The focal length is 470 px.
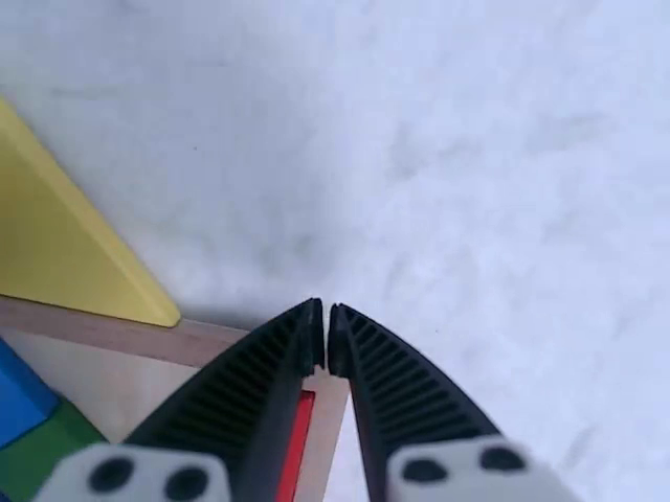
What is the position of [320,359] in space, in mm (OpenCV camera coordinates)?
(-2, 31, 127)

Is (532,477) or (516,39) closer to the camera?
(532,477)

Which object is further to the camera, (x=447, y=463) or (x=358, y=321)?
(x=358, y=321)

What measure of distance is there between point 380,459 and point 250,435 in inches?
0.91

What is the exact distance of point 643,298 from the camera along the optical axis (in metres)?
0.15

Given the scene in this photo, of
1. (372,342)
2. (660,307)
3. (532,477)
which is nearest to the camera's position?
(532,477)

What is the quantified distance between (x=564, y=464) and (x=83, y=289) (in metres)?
0.17

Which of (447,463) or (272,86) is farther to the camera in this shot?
(272,86)

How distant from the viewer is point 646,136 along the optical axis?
132mm

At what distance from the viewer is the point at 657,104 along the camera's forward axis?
5.10 inches

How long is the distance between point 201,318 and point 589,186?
0.13 m

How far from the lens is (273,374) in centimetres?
10.1

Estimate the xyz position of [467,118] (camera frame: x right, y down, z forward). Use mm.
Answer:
(39, -36, 135)

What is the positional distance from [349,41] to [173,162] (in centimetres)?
6.3

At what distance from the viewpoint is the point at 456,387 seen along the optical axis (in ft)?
0.31

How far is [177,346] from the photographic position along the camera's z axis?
14.6cm

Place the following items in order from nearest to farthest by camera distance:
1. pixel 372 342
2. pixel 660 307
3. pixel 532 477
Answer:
pixel 532 477
pixel 372 342
pixel 660 307

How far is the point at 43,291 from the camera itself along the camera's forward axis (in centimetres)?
14.8

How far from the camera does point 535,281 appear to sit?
147mm

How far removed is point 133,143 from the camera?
0.469 feet

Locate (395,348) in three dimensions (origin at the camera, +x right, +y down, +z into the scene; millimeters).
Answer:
(15, 24, 109)

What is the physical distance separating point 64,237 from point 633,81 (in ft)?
0.55

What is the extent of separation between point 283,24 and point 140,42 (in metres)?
0.04
